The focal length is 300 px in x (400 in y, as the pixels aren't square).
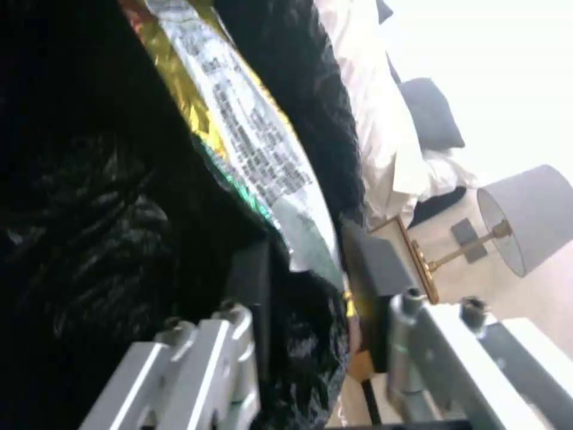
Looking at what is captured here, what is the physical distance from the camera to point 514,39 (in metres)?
1.709

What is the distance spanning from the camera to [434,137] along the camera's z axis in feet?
4.749

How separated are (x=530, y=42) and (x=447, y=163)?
31.16 inches

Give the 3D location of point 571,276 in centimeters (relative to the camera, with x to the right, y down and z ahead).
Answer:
(121.3, 20.6, 124.2)

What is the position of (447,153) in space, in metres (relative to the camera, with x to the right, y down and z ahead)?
(0.824, -0.225, 1.497)

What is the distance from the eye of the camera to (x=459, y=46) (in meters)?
1.889

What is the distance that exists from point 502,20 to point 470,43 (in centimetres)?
18.6

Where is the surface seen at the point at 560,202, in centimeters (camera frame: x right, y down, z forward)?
(104.0, -2.6, 110.5)

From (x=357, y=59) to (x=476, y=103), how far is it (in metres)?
1.231

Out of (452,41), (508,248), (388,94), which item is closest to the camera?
(388,94)

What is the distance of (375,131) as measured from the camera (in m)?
1.067

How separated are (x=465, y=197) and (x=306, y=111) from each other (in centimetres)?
163.5

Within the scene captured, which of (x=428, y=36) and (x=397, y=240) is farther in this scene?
(x=428, y=36)

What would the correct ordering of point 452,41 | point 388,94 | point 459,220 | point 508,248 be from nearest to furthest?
point 388,94 < point 508,248 < point 459,220 < point 452,41

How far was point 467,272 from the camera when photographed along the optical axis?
144.6cm

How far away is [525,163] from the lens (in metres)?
1.473

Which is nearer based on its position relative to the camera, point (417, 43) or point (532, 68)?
point (532, 68)

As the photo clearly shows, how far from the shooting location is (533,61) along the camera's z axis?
161.5cm

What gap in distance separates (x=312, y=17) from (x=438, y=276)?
1.534 meters

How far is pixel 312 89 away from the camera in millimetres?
230

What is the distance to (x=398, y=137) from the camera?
1.160 metres

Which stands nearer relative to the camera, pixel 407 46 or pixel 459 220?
pixel 459 220

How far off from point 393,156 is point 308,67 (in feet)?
3.367
